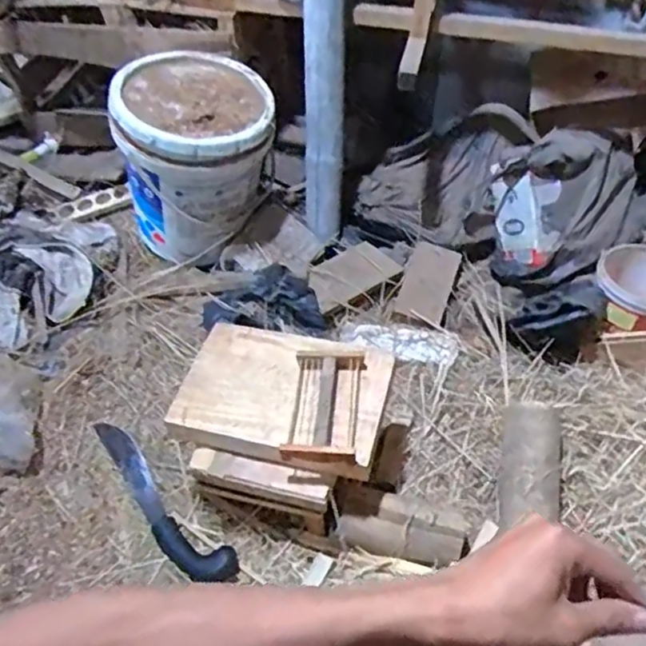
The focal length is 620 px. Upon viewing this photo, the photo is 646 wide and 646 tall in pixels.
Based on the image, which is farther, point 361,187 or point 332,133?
point 361,187

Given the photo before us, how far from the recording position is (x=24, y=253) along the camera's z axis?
3.860 ft

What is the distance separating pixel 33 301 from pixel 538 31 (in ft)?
3.423

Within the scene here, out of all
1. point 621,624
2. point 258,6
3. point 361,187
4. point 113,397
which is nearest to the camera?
point 621,624

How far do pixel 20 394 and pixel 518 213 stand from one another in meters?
0.974

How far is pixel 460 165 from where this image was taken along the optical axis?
134.5 centimetres

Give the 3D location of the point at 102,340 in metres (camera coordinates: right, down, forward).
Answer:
(-0.401, 0.031, 1.133)

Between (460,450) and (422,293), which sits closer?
(460,450)

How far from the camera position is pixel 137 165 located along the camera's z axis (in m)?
1.094

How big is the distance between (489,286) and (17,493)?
0.958 meters

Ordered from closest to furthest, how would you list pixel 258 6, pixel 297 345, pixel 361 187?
pixel 297 345
pixel 258 6
pixel 361 187

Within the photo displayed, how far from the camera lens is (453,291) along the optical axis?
1.285m

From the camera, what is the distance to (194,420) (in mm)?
847

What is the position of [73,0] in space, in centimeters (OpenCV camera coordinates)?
(-49.6, -64.2, 123.8)

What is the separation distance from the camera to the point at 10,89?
1.515m

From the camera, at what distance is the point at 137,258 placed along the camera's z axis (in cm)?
130.9

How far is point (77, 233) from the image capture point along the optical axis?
4.299 feet

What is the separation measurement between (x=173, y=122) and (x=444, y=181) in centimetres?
59.3

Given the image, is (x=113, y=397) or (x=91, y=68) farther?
(x=91, y=68)

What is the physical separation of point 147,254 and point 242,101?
0.374 metres

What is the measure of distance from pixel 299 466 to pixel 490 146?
851mm

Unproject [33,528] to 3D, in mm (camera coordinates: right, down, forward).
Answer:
(-426, 303, 915)

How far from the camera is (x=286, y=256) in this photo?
1281 mm
